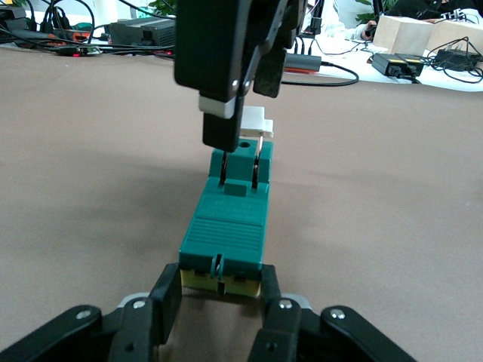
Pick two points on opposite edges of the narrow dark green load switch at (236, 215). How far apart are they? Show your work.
Physical size: about 4.2 cm
Edges: (195, 211), (266, 219)
Apparent size = sqrt((266 - 195)^2 + (219 - 211)^2) = 71 px
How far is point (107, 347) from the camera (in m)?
0.10
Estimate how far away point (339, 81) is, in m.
0.55
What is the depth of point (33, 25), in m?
0.73
